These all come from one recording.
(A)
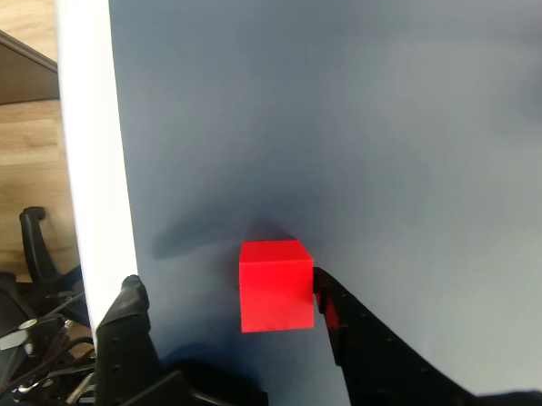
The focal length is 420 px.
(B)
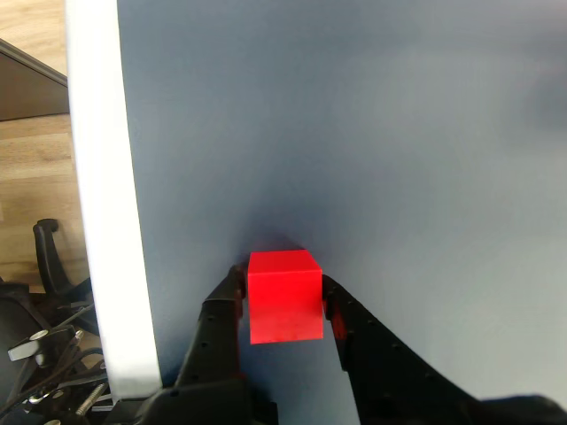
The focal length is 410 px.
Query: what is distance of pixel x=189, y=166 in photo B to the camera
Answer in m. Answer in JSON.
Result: {"result_m": 0.181}
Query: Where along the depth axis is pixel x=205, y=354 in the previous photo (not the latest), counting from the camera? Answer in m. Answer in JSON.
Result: {"result_m": 0.195}
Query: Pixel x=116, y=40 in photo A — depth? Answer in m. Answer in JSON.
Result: {"result_m": 0.171}
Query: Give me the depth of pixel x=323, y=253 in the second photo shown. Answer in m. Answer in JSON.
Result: {"result_m": 0.192}
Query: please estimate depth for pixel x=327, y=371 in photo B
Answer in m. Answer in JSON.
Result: {"result_m": 0.195}
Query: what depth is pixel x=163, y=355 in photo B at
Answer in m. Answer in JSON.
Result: {"result_m": 0.189}
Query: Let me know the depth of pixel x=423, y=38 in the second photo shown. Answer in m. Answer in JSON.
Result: {"result_m": 0.184}
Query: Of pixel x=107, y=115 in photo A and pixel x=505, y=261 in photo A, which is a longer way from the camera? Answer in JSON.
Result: {"result": "pixel x=505, y=261 in photo A"}
